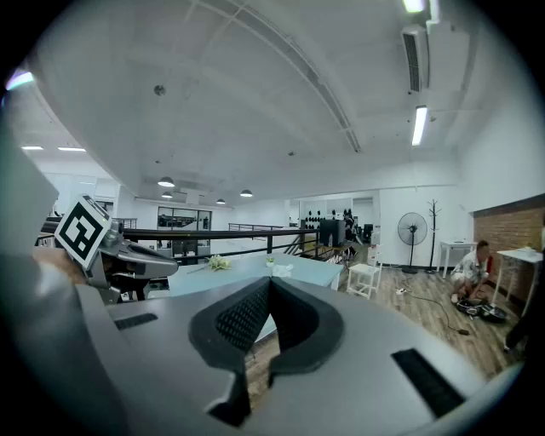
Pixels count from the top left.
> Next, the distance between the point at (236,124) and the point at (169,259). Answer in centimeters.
345 centimeters.
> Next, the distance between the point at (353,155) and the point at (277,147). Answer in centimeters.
236 centimeters.
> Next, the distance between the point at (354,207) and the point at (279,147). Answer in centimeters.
387 centimeters.
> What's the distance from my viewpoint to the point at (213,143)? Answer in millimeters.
3265 millimeters.
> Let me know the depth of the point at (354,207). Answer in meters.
4.90 meters.
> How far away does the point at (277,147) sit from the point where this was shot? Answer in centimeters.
369 centimeters.
